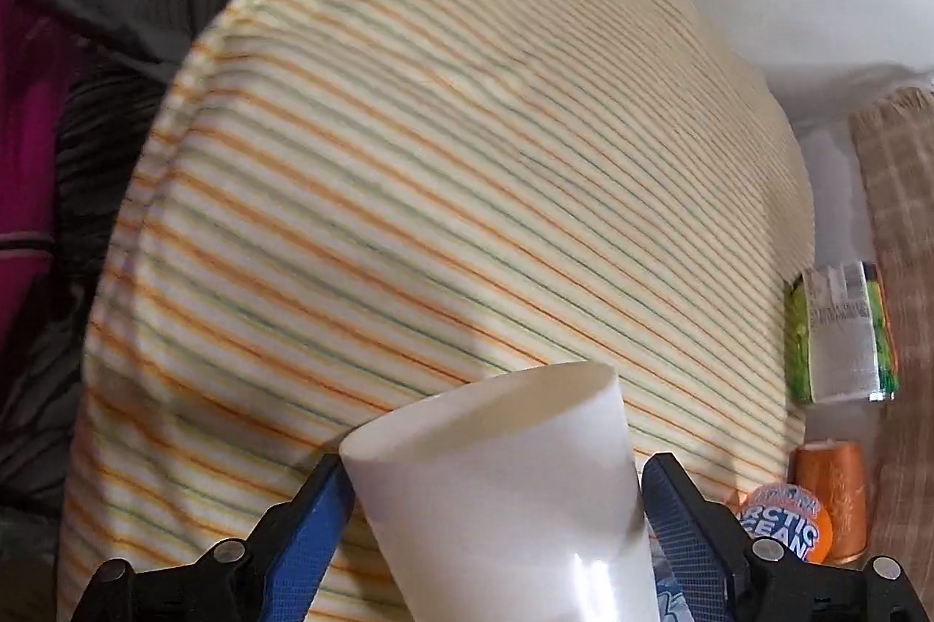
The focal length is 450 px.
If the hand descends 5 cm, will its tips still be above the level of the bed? no
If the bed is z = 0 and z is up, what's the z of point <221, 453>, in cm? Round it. ~0 cm
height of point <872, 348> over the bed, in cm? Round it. ~7 cm
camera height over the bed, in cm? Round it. ~14 cm
